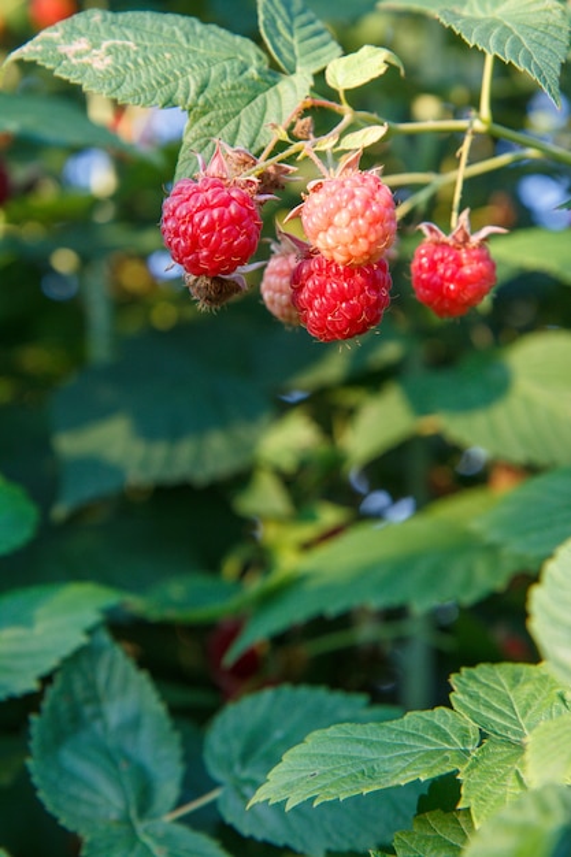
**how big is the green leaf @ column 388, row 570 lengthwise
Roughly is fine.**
10 cm

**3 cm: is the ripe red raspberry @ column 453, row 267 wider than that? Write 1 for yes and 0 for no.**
0

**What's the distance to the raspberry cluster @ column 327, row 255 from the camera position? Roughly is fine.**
33 cm

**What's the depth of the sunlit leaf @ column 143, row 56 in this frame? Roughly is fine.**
34 cm

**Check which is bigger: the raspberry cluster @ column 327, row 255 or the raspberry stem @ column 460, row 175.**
the raspberry cluster

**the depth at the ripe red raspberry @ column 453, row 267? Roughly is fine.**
36 cm

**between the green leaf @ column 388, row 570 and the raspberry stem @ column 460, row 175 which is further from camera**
the green leaf

